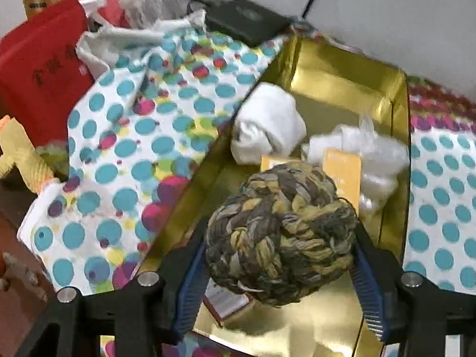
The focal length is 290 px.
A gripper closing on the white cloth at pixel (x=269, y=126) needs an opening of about 54 millimeters.
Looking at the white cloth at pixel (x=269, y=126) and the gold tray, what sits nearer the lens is the gold tray.
